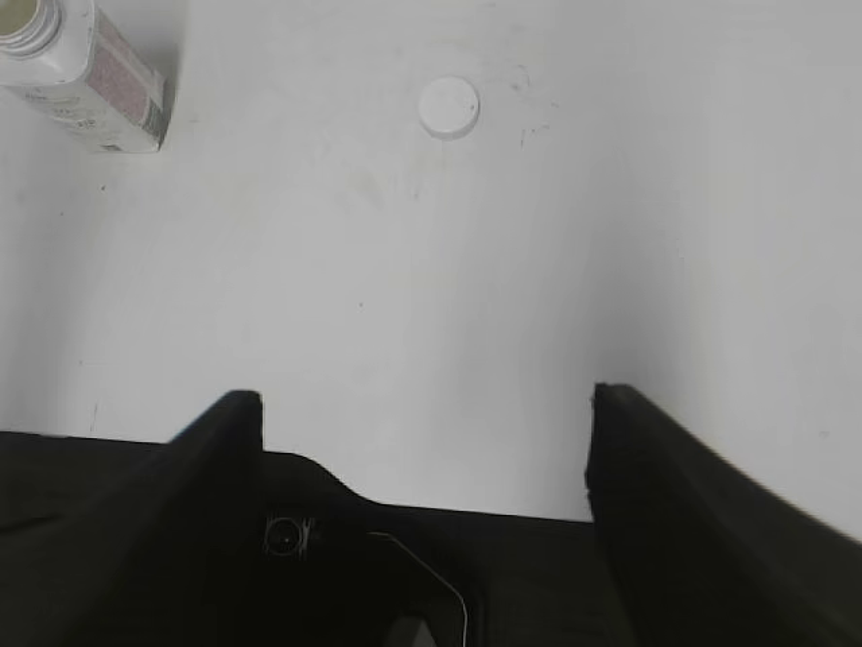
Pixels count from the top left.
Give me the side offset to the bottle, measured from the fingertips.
Left: 18.7 cm
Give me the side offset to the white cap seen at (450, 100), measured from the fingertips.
Right: 2.1 cm
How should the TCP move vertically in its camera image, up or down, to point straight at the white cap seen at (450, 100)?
Up
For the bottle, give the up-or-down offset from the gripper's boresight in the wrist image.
Up: 4.1 cm
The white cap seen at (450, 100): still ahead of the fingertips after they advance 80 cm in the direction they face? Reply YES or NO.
NO
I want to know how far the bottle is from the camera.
35.7 cm
